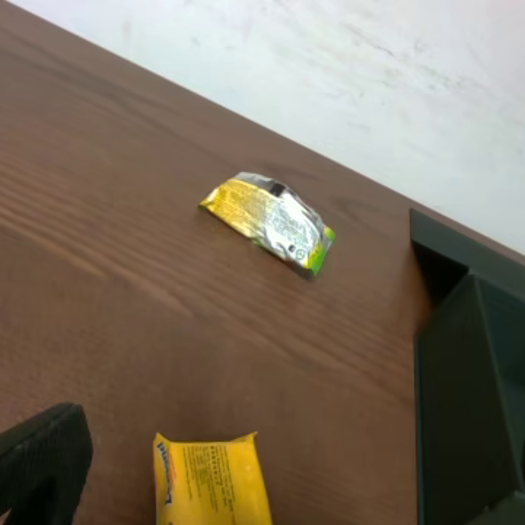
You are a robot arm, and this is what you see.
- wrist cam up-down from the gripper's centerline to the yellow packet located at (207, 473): down by 11.0 centimeters
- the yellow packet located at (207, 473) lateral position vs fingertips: left by 4.4 centimeters
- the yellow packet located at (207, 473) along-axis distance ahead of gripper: 8.1 centimeters
